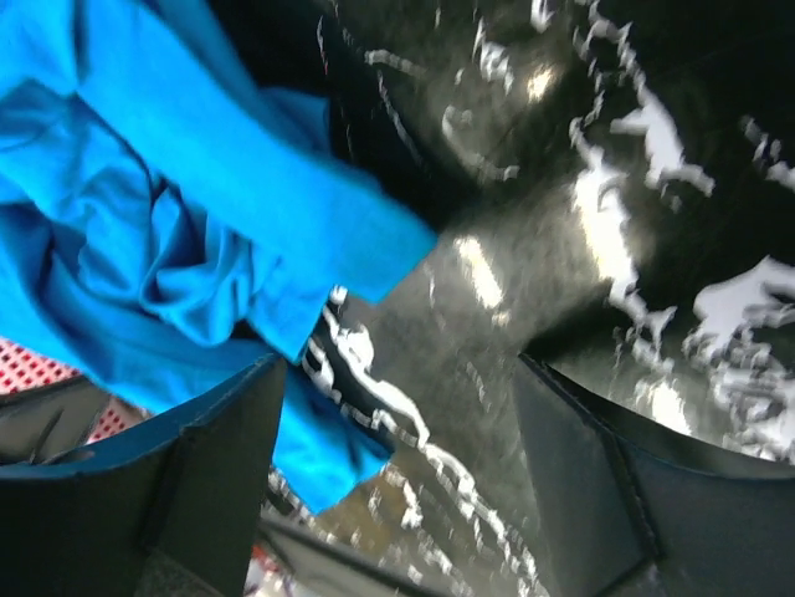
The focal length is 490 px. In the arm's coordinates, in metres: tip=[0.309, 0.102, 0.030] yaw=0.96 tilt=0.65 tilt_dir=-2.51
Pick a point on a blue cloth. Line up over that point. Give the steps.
Blue cloth: at (178, 204)
Going straight down, the gripper lands at: (439, 323)
Gap right in the picture ~ -0.109 m
Gap up in the picture ~ 0.021 m
Picture right, in the arm's axes = (cos(yaw), sin(yaw)) = (cos(0.96), sin(0.96)) = (0.574, 0.819)
Picture up, in the arm's axes = (-sin(yaw), cos(yaw)) = (-0.819, 0.574)
Move = gap right * picture right + gap up * picture up = -0.109 * (0.574, 0.819) + 0.021 * (-0.819, 0.574) = (-0.080, -0.077) m
Target = tip + move = (0.309, 0.102) + (-0.080, -0.077) = (0.229, 0.025) m
Distance to move = sqrt((-0.080)**2 + (-0.077)**2) = 0.111 m
Lined up before the move (within 0.02 m)? 0.111 >= 0.02, so no
